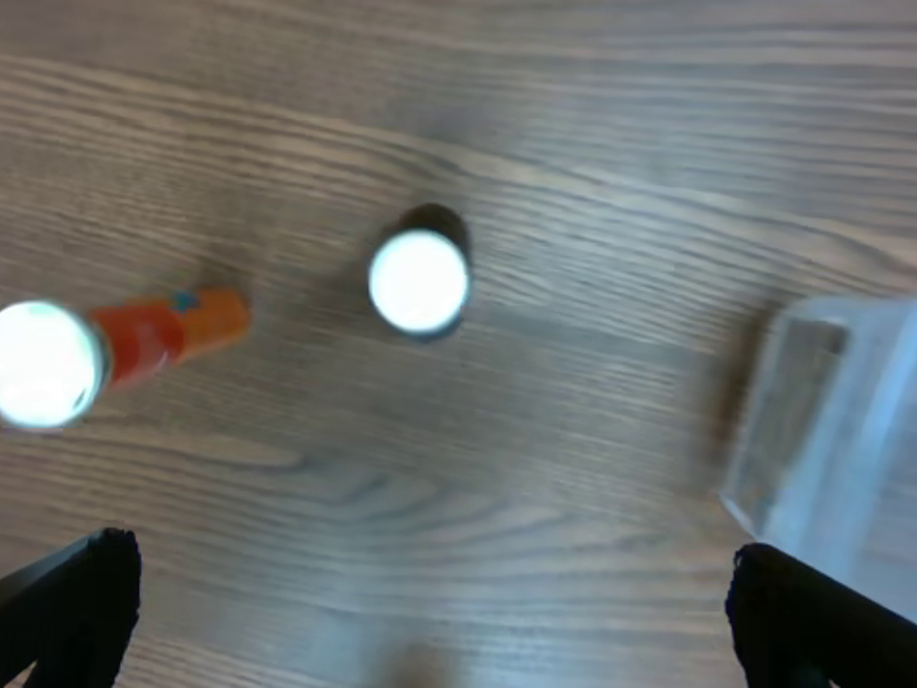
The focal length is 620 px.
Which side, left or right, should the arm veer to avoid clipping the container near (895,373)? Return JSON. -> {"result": "left"}
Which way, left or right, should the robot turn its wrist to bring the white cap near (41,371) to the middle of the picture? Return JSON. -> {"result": "left"}
